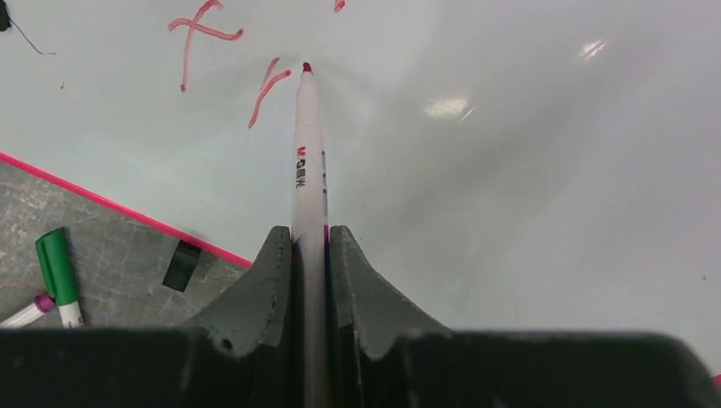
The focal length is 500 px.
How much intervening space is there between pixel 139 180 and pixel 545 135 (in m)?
0.187

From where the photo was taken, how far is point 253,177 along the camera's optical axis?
232 millimetres

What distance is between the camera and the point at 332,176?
224 millimetres

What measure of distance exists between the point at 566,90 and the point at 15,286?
0.292 metres

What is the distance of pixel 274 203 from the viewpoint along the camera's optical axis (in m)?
0.241

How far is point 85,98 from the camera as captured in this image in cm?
21.2

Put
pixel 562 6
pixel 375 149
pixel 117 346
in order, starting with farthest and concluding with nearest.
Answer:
pixel 375 149, pixel 562 6, pixel 117 346

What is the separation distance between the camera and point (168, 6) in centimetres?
17.7

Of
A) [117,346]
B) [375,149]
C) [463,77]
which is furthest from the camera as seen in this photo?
[375,149]

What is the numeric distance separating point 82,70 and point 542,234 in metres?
0.212

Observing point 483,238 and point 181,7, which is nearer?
point 181,7

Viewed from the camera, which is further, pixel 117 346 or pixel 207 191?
pixel 207 191

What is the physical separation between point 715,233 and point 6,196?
34.4cm

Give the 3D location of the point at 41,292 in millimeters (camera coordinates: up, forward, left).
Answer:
(-50, 271, 180)

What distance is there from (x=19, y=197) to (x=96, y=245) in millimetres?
49

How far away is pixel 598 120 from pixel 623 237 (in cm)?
6.3

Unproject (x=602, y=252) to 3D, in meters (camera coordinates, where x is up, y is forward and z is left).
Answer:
(-0.021, 0.232, -0.106)

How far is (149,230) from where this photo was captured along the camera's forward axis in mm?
283

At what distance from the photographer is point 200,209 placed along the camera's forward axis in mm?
251

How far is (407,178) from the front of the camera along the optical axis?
219 mm

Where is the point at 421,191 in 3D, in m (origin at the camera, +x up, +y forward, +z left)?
(0.006, 0.222, -0.026)

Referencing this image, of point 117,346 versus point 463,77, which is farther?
point 463,77

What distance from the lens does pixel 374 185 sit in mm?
224
